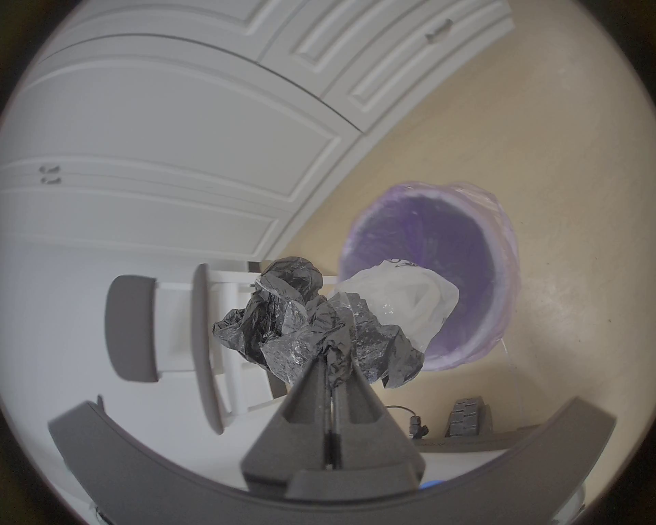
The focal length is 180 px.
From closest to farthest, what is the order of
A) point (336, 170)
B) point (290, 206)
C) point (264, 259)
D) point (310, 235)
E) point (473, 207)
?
1. point (473, 207)
2. point (336, 170)
3. point (290, 206)
4. point (310, 235)
5. point (264, 259)

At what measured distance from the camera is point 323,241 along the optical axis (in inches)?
27.91

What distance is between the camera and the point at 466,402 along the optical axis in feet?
0.84

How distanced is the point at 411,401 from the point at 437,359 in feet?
1.16

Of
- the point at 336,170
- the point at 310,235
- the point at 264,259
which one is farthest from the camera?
the point at 264,259

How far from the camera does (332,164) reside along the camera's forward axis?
0.57 meters

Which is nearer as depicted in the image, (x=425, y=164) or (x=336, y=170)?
(x=425, y=164)

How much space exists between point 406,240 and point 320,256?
0.47 metres

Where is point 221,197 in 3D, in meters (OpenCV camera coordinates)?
(-0.363, -0.225, 0.532)

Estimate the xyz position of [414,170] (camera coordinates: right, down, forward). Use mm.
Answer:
(248, -263, 442)

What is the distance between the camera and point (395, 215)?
0.792ft

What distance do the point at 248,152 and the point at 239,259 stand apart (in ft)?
1.91

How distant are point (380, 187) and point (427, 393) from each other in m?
0.61

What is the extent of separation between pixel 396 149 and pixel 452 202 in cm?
43.3

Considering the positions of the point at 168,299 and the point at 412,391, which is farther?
the point at 168,299

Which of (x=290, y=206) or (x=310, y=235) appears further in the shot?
(x=310, y=235)

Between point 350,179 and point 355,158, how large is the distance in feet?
0.26

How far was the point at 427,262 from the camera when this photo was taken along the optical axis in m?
0.28

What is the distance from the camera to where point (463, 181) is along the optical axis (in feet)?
1.12

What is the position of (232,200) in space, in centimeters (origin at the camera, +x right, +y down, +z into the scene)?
(-33.7, -22.1, 56.0)

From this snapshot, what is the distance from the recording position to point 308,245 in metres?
0.78

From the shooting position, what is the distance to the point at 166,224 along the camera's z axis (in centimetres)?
51.5

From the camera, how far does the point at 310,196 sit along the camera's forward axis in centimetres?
68.1
